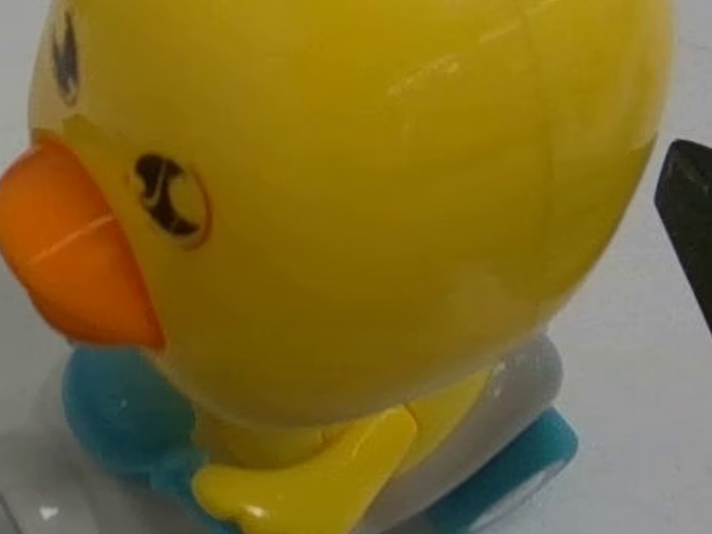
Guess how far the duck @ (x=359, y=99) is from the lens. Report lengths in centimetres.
7.0 cm.
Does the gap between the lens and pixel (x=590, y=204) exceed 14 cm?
No.
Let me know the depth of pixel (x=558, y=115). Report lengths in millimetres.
76 mm.
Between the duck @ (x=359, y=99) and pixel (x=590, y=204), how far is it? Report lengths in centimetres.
2.3 cm.
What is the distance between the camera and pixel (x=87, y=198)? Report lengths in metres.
0.081 m.
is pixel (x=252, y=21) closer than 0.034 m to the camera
No.
